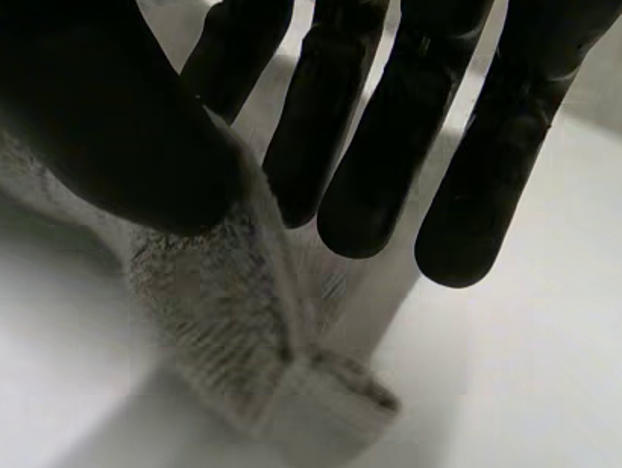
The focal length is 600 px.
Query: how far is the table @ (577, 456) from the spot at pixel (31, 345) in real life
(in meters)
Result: Just about 0.19 meters.
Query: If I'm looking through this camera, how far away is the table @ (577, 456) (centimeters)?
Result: 22 centimeters or so.
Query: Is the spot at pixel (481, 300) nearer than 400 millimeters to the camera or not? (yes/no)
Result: Yes
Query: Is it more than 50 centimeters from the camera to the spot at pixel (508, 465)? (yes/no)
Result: No
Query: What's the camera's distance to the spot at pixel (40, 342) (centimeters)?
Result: Close to 17 centimeters.
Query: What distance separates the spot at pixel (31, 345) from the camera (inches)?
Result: 7 inches or so.
